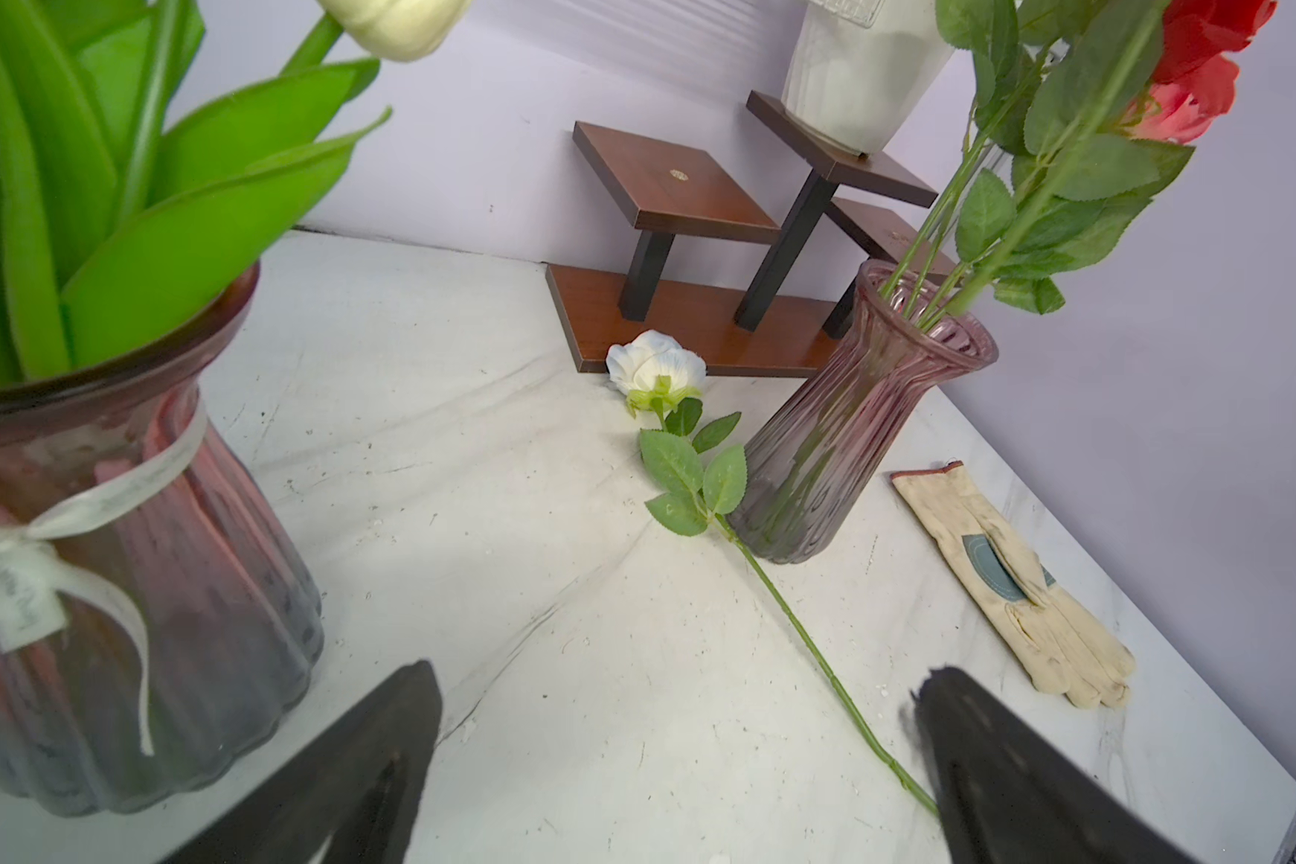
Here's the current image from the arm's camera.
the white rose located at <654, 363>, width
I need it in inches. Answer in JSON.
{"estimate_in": 2.9}
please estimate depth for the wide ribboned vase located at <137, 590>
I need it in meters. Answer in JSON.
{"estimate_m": 0.138}
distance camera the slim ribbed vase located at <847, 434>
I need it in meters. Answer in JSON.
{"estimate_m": 0.340}
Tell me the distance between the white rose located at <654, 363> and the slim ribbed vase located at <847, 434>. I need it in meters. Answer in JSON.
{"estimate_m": 0.184}
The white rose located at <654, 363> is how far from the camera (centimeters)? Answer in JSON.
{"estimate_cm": 44.8}
